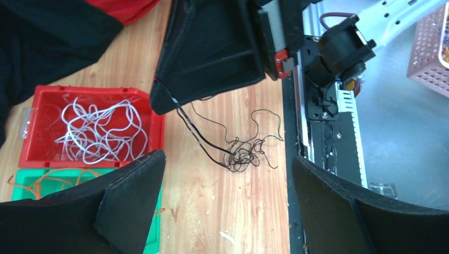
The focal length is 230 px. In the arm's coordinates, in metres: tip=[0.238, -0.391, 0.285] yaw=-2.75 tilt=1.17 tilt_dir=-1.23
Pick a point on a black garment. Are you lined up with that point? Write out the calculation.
Black garment: pixel (58, 34)
Going straight down, the gripper lands at: (210, 183)
Offset right in the image ≈ -0.260 m
Offset up in the image ≈ 0.225 m
Image right, in the arm's axes = (cos(yaw), sin(yaw)) = (cos(-2.75), sin(-2.75)) = (-0.924, -0.382)
Image up, in the arm's axes = (-sin(yaw), cos(yaw)) = (0.382, -0.924)
Move = offset right × image right + offset up × image up = -0.260 × (-0.924, -0.382) + 0.225 × (0.382, -0.924) = (0.326, -0.109) m
Goal = tip + move = (0.238, -0.391) + (0.326, -0.109) = (0.564, -0.500) m
Distance to move = √(0.326² + (-0.109)²) = 0.344 m
Lined up (within 0.02 m)? 0.344 ≥ 0.02, so no
